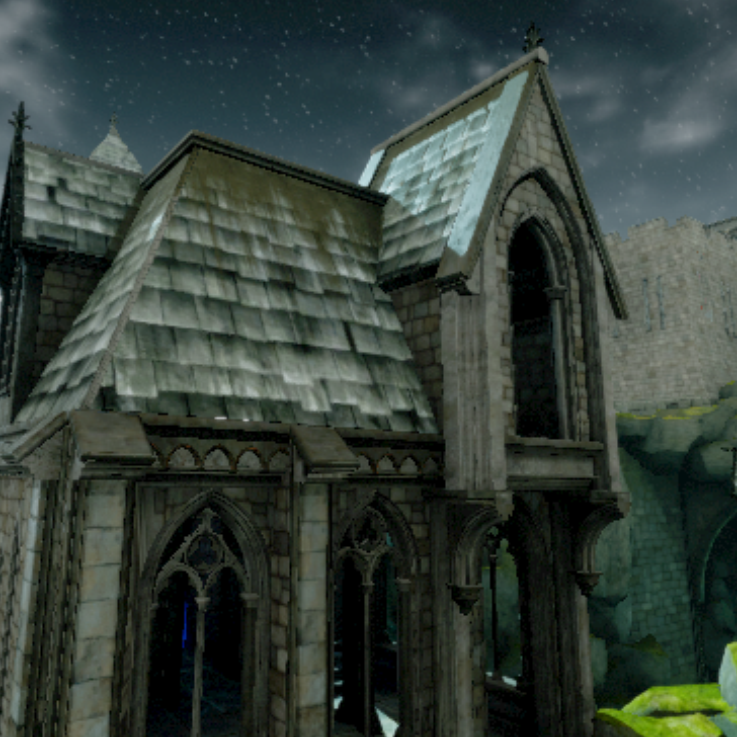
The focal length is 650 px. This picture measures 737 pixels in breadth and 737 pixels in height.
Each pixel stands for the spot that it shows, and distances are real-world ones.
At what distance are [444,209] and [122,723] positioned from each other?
35.1 ft

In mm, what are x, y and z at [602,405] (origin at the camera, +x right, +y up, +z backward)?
(4866, -746, -14428)

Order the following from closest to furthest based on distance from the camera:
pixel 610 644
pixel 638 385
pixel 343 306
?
pixel 343 306 → pixel 610 644 → pixel 638 385

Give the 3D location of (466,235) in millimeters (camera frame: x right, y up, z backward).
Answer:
(1798, 2545, -12437)

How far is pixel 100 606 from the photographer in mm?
7783

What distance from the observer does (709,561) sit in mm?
41420

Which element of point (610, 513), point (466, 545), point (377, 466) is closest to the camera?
point (377, 466)

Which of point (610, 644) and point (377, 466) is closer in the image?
point (377, 466)

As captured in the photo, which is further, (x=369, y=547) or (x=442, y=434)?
(x=442, y=434)

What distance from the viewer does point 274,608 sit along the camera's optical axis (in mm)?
10057

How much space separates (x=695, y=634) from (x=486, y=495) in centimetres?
3440

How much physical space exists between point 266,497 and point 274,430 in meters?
1.16

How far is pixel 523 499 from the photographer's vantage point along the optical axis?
14405 millimetres

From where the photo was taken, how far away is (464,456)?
1195cm

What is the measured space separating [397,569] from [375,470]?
216cm

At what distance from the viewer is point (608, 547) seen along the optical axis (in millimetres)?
33291

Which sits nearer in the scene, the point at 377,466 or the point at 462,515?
the point at 377,466

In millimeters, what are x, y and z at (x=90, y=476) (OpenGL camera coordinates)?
(-3458, -1325, -7741)

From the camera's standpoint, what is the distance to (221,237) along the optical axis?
38.7ft

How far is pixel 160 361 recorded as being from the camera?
31.1ft

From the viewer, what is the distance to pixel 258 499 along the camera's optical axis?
1021cm

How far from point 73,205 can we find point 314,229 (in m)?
5.19

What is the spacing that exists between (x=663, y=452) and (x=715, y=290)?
14526 mm
